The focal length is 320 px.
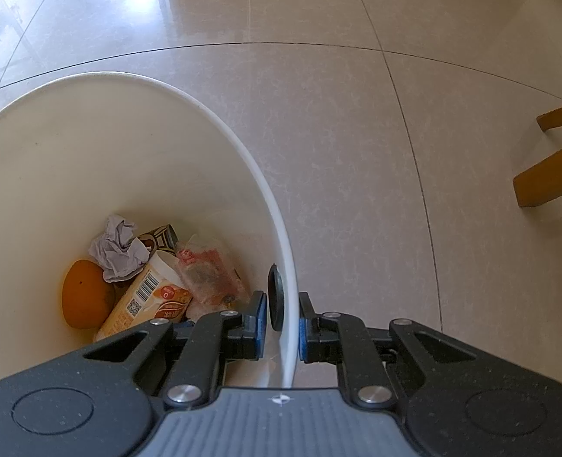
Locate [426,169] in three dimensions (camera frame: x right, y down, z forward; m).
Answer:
(0.194, -0.078, 0.390)

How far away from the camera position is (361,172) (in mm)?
370

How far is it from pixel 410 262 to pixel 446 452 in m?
0.346

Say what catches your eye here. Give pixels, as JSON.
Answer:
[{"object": "red snack packet", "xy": [210, 275]}, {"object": "white trash bucket", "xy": [88, 137]}, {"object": "yellow cup", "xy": [145, 310]}, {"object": "small can", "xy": [160, 236]}]

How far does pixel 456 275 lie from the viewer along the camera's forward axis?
364 mm

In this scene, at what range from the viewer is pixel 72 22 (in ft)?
1.196

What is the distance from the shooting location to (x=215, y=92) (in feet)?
1.204

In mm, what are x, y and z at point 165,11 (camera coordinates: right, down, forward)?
(-180, -343, 393)

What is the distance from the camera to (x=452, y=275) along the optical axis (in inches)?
14.25

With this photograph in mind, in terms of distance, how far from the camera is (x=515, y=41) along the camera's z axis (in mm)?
563

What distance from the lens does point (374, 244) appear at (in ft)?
1.153

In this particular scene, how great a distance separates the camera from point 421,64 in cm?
44.3

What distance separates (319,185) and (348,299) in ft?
0.426

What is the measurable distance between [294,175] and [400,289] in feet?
0.583

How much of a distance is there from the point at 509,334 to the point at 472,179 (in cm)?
23.6
